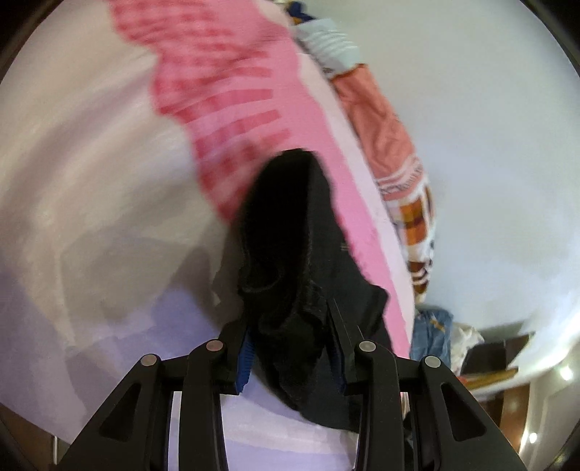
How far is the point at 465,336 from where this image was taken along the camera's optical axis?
966mm

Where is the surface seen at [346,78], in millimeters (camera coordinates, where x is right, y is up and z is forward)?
(124, 367, 380)

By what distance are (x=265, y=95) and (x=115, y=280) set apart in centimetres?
22.3

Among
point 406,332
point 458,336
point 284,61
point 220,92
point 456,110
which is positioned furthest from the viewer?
point 458,336

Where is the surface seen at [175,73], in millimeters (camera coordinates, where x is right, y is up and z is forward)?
(-89, 133, 117)

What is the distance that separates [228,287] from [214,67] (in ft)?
0.65

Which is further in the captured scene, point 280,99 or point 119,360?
point 280,99

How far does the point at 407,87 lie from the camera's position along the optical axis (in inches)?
17.53

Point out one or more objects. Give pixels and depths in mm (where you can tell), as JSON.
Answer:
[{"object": "black pants", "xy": [290, 253]}, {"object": "white wall", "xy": [489, 145]}, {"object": "pink striped bedsheet", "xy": [224, 108], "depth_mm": 138}]

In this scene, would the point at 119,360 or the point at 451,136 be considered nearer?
the point at 119,360

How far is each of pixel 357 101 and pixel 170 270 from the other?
1.711 feet

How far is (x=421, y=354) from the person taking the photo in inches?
33.93

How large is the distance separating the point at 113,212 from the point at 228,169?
95 millimetres

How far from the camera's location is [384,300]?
0.34 meters

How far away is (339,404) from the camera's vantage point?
0.20 metres

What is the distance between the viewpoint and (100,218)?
7.9 cm

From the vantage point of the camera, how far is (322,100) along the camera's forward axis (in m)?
0.35

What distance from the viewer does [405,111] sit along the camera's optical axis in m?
0.50
